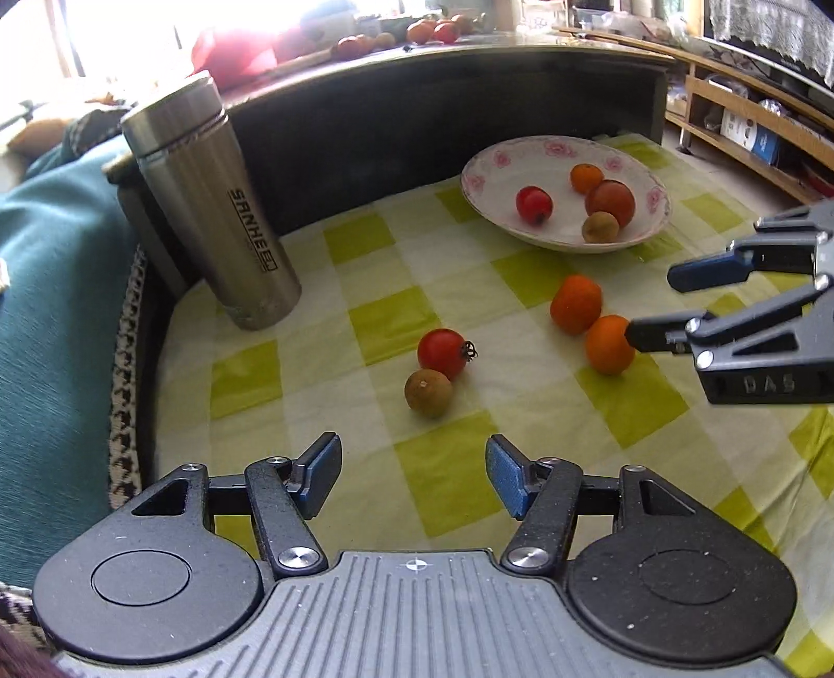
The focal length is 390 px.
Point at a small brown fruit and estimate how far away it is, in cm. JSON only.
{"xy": [427, 387], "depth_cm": 20.0}
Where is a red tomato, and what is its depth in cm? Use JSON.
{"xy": [444, 351], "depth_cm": 21.2}
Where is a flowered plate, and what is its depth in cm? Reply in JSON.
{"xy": [511, 166], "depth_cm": 33.4}
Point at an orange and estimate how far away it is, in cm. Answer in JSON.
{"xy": [577, 302], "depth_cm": 21.5}
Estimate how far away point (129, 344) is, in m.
0.237
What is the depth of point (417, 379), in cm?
20.3
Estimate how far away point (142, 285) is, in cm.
28.5
